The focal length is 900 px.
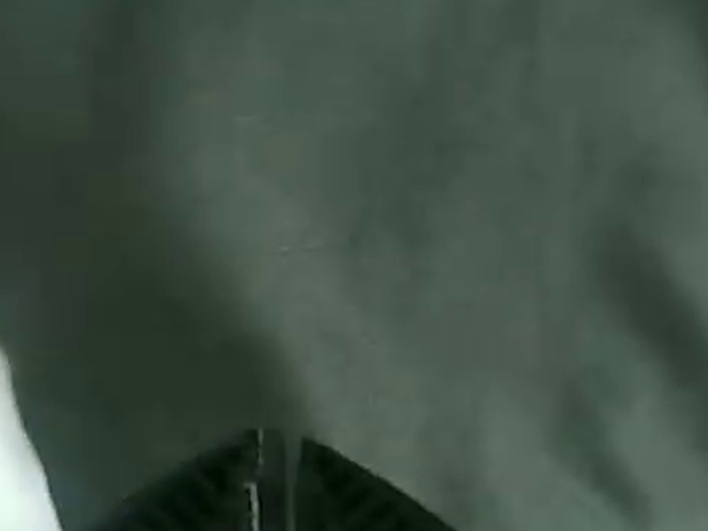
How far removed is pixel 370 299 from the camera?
0.172 meters

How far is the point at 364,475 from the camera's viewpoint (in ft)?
0.411

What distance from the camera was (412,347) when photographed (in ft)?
0.570

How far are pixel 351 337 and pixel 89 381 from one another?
5.2cm

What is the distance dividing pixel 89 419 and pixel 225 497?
6.7cm

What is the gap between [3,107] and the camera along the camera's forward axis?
162 mm

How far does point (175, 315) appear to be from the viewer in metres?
0.170

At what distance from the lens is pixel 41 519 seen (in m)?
0.193

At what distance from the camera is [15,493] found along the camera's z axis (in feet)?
0.630

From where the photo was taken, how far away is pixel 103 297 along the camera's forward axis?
17.1cm

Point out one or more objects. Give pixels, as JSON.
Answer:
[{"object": "black shirt", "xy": [474, 213]}]

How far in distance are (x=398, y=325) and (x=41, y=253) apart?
6.9 cm

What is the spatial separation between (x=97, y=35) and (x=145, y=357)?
2.32 inches

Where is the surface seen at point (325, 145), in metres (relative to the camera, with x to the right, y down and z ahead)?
(-0.005, -0.021, 0.164)

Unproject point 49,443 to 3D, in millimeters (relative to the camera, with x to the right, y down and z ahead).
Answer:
(-61, 36, 177)
